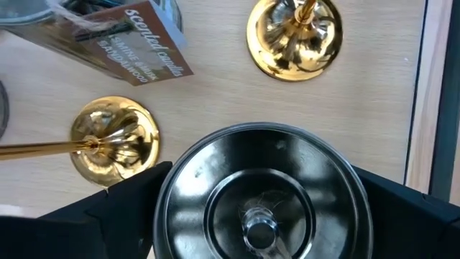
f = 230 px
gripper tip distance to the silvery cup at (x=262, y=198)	3.2cm
